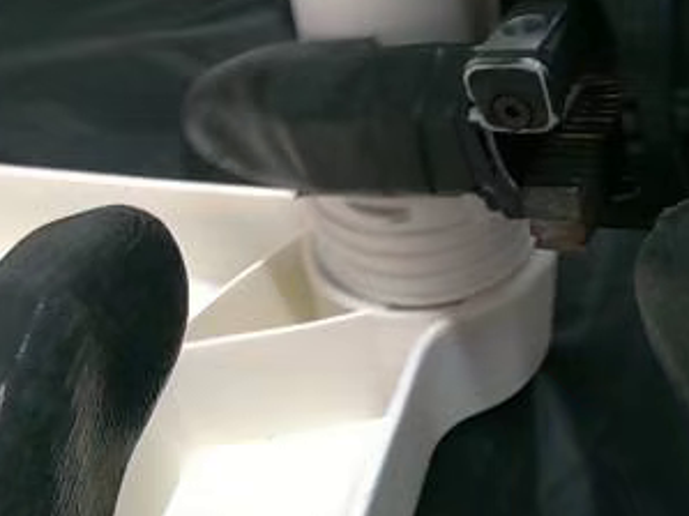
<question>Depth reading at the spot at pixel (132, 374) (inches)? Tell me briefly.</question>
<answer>Around 3.4 inches.</answer>
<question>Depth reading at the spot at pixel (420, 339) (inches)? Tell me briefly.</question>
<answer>Around 7.4 inches.</answer>
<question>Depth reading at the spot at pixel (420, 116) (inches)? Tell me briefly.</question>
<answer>Around 5.5 inches.</answer>
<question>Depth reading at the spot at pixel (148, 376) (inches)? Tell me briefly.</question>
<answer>Around 3.6 inches.</answer>
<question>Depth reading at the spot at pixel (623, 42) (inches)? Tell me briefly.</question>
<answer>Around 5.0 inches.</answer>
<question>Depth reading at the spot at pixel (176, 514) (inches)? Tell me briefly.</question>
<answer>Around 7.2 inches.</answer>
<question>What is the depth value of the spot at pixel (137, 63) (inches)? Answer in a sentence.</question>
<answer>It's about 13.1 inches away.</answer>
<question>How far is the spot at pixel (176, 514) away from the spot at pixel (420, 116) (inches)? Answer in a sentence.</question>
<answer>It comes to 3.7 inches.</answer>
